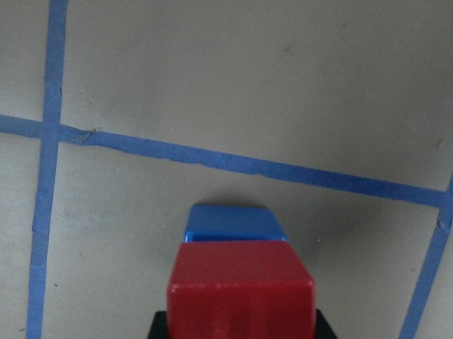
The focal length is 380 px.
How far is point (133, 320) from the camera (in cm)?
24.3
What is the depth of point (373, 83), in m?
0.206
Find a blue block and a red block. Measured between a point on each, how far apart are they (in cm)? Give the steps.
Blue block: pixel (232, 225), depth ≈ 18.9 cm
Red block: pixel (241, 315), depth ≈ 12.8 cm
Offset across the image ≈ 2.6 cm
Depth offset = 18.9 - 12.8 = 6.1 cm
Total distance = √(offset across the image² + depth offset²) = √(2.6² + 6.1²) = 6.6 cm
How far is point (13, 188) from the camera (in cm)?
22.3
